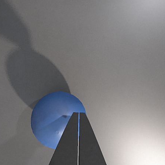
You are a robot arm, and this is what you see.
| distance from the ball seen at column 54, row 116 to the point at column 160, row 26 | 11.8 cm |
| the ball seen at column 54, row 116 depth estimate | 9.5 cm |
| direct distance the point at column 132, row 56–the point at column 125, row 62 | 0.8 cm |
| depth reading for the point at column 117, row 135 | 14.6 cm |
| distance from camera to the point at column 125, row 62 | 13.5 cm |
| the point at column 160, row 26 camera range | 13.3 cm |
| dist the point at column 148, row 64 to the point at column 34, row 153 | 13.6 cm |
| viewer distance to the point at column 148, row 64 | 13.7 cm |
